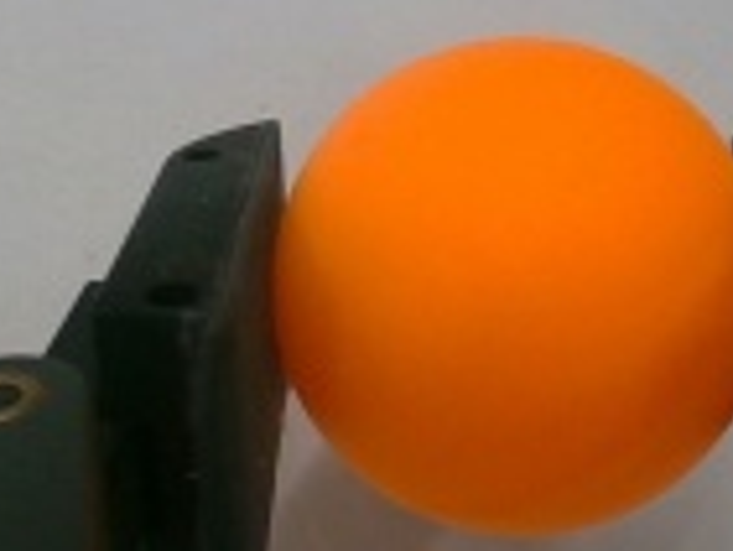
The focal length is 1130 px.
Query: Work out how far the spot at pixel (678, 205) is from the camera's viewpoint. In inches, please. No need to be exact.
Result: 3
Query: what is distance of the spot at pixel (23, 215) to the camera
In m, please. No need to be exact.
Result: 0.14
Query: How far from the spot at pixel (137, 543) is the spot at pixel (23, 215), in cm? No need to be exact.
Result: 6
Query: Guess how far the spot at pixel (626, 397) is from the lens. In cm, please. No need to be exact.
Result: 8
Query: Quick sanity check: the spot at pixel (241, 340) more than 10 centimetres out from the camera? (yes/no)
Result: no
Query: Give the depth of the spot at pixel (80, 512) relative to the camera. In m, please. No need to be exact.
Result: 0.07
